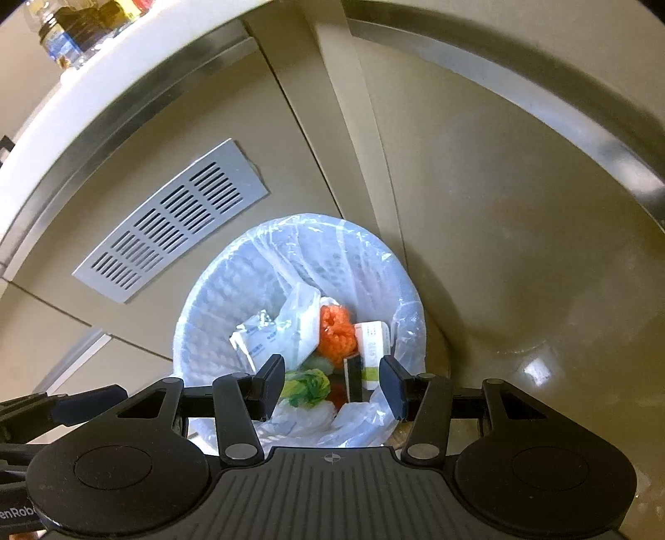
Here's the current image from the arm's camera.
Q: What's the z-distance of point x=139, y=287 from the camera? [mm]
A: Roughly 318 mm.
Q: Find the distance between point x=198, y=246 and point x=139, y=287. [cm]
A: 9.1 cm
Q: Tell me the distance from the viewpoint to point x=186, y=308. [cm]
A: Point x=186, y=308 sits about 31.2 cm away.
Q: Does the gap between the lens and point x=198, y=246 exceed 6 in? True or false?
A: True.
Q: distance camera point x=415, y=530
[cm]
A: That's 3.6 cm.
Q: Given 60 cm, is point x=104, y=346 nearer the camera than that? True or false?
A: True.
